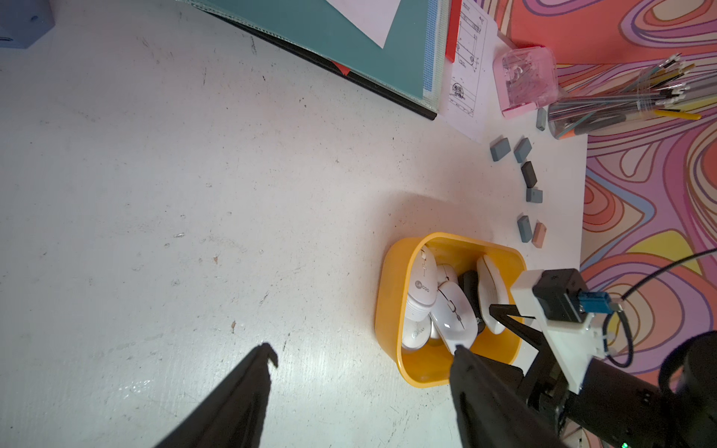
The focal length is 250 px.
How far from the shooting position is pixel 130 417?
20.2cm

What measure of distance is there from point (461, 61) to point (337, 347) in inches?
17.06

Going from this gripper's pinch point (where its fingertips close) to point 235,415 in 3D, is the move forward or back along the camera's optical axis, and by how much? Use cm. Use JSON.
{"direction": "back", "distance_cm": 2.4}

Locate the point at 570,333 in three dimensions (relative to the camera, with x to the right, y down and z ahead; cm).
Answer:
(17.7, 8.9, 21.0)

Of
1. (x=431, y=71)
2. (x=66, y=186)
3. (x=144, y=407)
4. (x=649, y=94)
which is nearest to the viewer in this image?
(x=66, y=186)

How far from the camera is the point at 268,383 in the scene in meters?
0.095

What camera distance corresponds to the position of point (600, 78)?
0.532m

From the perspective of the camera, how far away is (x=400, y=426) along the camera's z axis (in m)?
0.345

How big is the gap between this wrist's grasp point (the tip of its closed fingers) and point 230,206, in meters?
0.197

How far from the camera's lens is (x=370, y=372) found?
31.9cm

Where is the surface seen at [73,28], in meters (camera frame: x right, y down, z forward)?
(-0.211, -0.132, 0.184)

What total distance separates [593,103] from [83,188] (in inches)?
29.86

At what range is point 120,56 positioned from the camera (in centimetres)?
19.6

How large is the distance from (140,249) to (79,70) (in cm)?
13.1

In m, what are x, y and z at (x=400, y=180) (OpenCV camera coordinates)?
(0.055, -0.051, 0.340)

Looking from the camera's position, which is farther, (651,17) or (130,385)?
(651,17)

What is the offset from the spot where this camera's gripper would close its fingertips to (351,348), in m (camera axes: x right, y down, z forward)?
(-0.010, 0.095, 0.209)

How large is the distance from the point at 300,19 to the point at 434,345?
394 millimetres

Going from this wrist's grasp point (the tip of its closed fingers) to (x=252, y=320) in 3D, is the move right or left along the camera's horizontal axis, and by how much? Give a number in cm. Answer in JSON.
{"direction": "left", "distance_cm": 10.6}

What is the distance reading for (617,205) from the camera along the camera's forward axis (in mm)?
645

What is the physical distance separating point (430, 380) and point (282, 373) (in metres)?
0.164

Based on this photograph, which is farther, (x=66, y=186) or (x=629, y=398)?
(x=629, y=398)

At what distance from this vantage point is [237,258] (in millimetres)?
240

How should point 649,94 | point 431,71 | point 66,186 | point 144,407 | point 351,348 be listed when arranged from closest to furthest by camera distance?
point 66,186 → point 144,407 → point 351,348 → point 431,71 → point 649,94

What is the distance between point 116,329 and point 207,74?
213 mm

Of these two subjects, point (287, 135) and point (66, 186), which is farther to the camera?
point (287, 135)

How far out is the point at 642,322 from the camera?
0.588 metres
